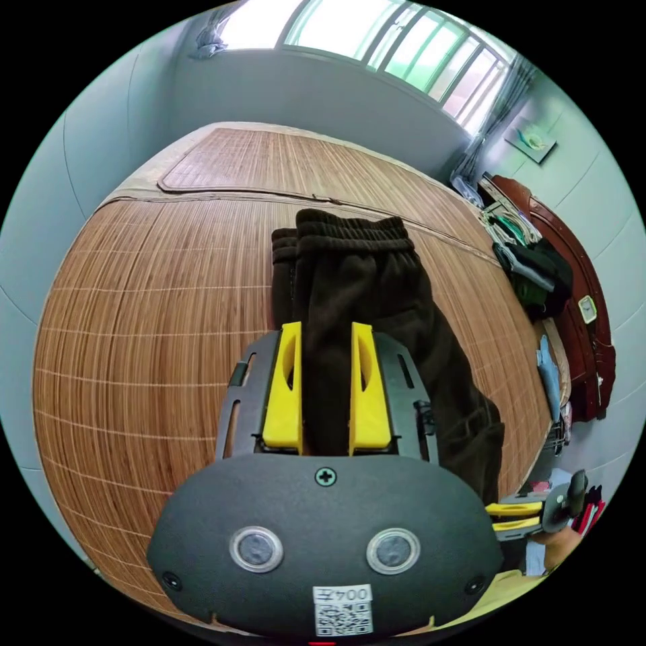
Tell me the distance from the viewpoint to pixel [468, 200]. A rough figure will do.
Around 1.10 meters.
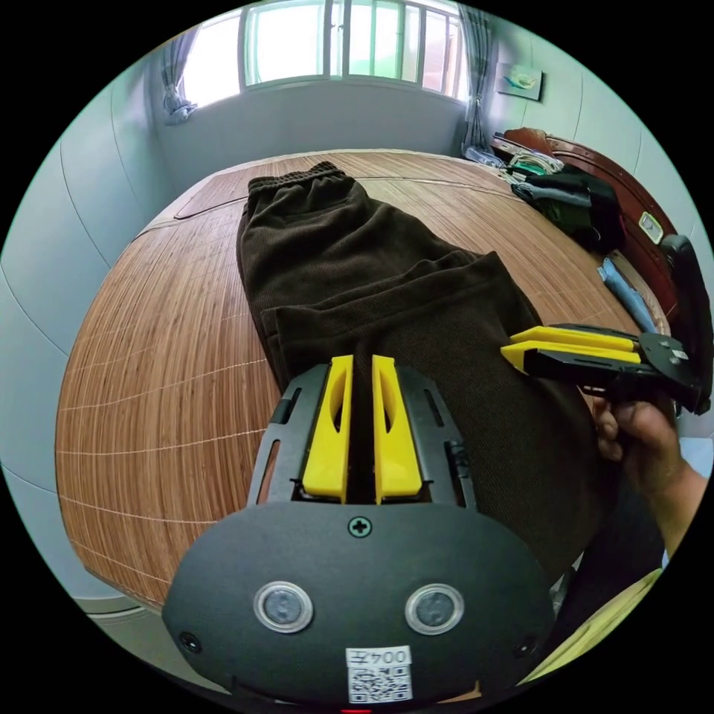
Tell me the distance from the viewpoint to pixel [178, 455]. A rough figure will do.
Around 0.13 meters.
